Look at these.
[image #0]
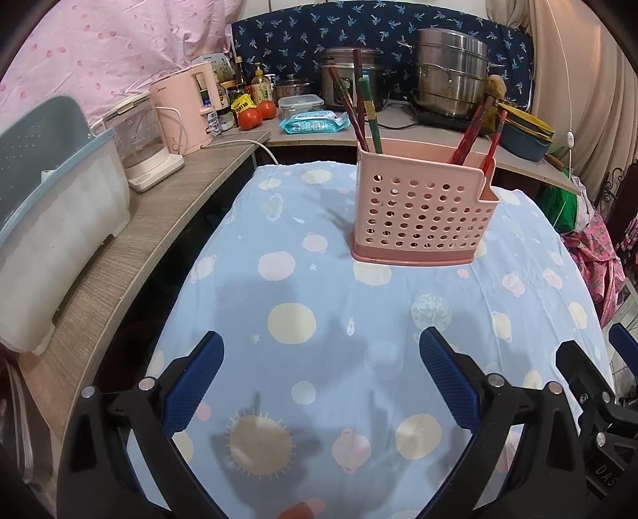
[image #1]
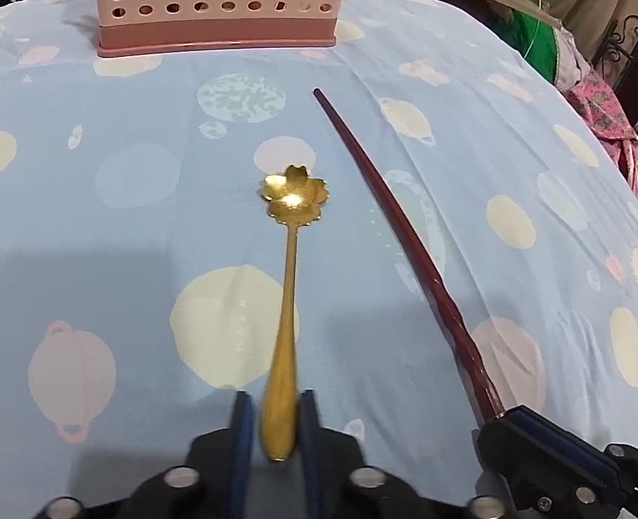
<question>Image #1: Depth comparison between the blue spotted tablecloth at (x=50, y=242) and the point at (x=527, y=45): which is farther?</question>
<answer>The point at (x=527, y=45), I'd say.</answer>
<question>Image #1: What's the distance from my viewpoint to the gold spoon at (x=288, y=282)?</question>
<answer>15.0 cm from the camera.</answer>
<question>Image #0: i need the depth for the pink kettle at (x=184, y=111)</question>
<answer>48.4 cm from the camera.</answer>
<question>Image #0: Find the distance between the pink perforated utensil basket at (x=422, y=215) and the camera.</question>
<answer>Its depth is about 26.3 cm.</answer>
